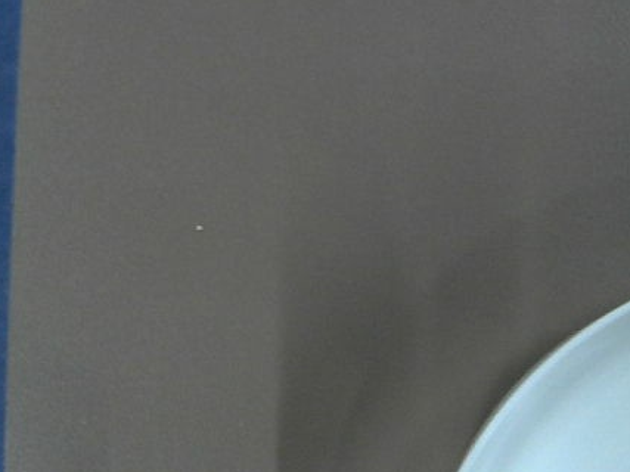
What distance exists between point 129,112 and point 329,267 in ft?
0.204

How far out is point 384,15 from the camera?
171mm

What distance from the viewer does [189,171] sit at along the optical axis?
0.561ft

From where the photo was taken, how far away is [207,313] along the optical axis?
173 millimetres

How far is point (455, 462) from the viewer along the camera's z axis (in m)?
0.179

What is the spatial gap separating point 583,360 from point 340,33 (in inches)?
4.04

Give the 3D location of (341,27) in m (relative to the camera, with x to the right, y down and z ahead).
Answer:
(0.007, -0.052, 0.170)

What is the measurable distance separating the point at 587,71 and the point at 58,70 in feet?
0.436

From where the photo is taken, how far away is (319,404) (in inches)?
6.92

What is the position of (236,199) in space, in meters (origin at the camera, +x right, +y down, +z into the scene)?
(-0.019, -0.009, 0.172)

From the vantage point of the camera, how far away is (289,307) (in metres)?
0.174

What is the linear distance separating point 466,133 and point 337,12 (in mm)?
45

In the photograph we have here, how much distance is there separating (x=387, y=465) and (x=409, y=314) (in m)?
0.039

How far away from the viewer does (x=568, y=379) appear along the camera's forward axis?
6.74 inches

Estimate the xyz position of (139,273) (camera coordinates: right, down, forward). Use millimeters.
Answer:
(-43, 9, 172)

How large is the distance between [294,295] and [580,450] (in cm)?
8.4

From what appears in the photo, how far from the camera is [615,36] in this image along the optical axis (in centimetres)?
17.3

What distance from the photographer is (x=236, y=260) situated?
0.173 metres
